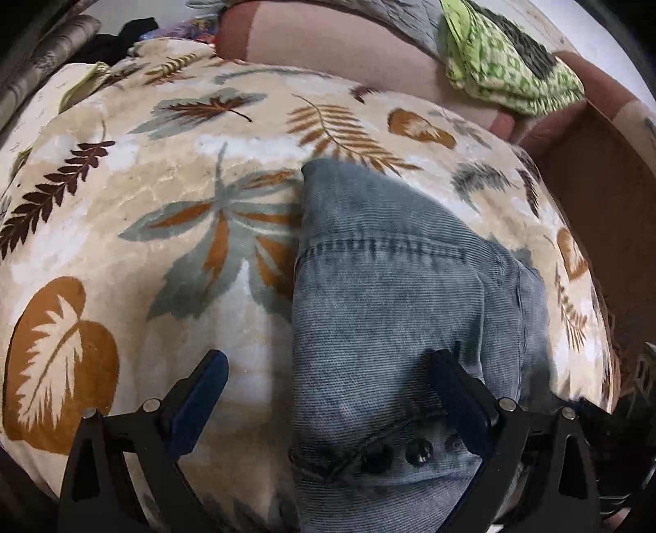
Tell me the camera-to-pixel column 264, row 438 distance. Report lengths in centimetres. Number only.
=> 10.5
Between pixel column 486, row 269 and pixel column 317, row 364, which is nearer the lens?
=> pixel column 317, row 364
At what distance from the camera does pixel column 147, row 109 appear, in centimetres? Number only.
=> 20.0
